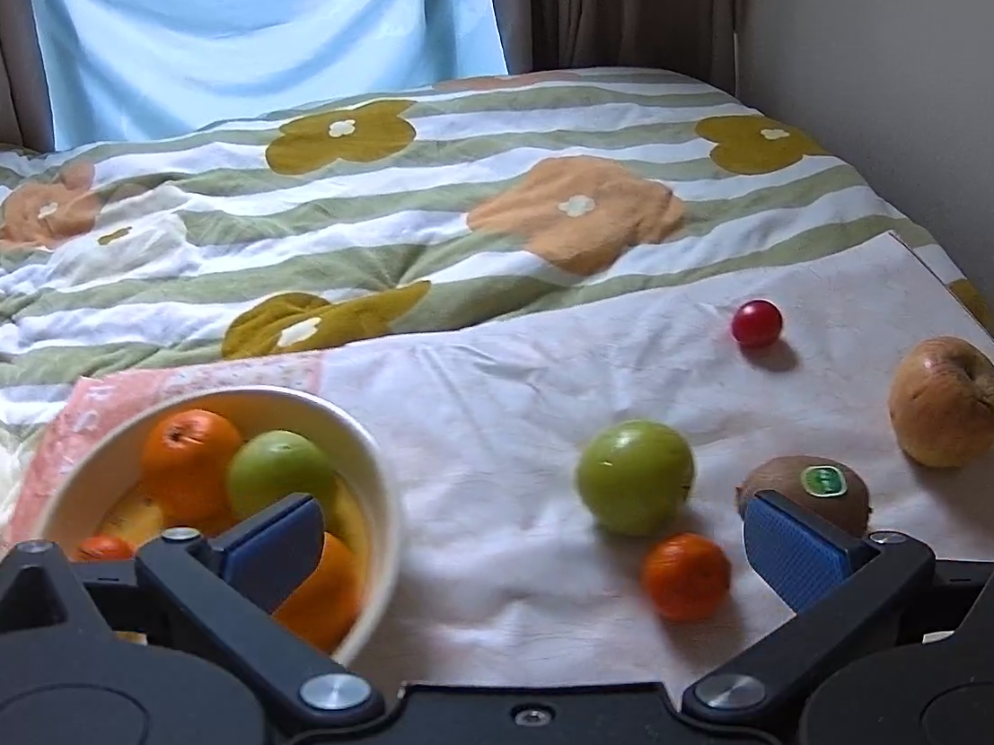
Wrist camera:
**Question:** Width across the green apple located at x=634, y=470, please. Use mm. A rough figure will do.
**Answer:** 53 mm

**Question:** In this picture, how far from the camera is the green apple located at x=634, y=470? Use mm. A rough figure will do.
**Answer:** 286 mm

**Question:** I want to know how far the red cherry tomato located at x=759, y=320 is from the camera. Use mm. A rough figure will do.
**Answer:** 396 mm

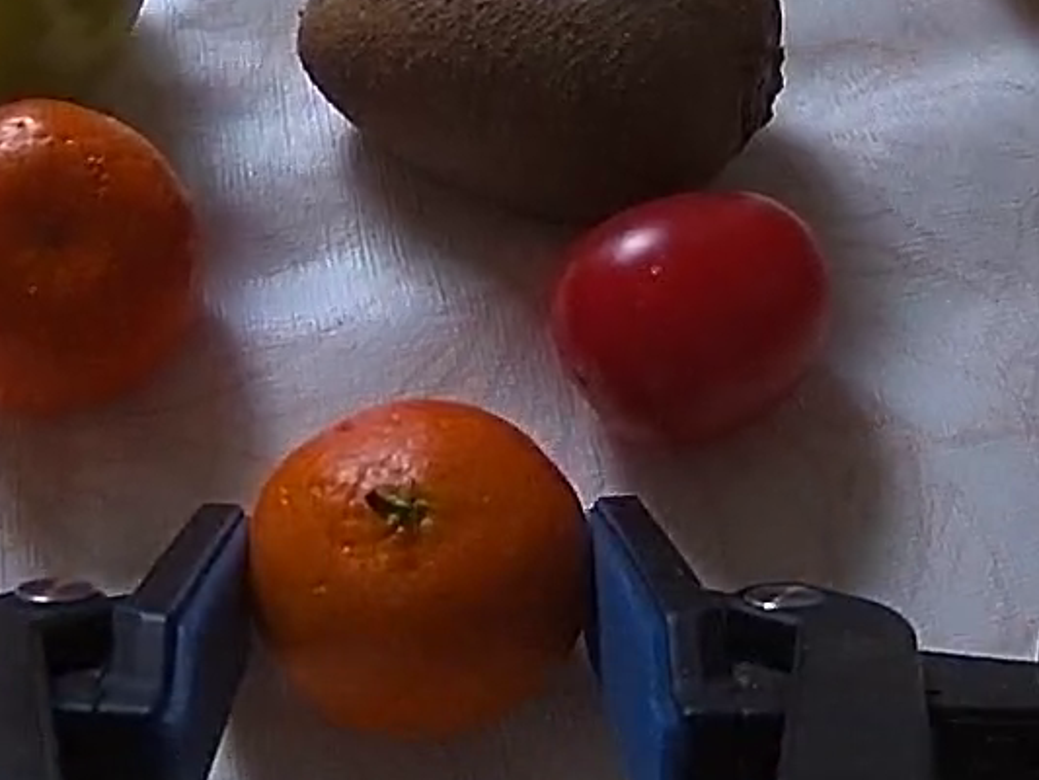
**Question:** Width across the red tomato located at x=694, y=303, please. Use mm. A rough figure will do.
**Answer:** 34 mm

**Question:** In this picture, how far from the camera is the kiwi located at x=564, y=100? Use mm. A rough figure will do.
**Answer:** 178 mm

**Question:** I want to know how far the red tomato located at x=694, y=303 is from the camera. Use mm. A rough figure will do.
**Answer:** 164 mm

